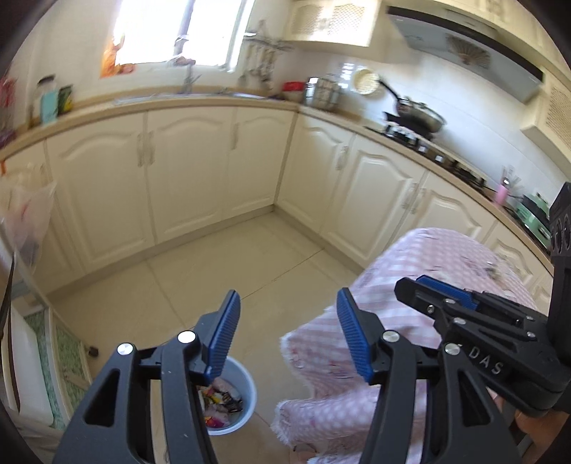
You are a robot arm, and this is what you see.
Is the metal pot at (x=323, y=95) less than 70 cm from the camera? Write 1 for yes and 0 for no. 0
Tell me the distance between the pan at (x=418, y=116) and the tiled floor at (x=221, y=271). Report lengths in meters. 1.33 m.
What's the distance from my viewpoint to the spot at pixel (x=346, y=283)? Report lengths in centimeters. 121 cm.
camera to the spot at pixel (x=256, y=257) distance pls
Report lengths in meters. 1.22 m.
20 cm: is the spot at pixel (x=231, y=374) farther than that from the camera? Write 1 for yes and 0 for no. 1
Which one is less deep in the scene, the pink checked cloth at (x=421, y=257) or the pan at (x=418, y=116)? The pink checked cloth.
